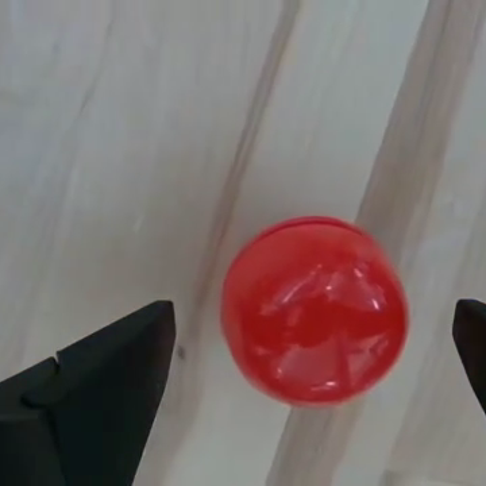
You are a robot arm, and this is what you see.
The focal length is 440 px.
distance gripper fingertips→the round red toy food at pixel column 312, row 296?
7 millimeters
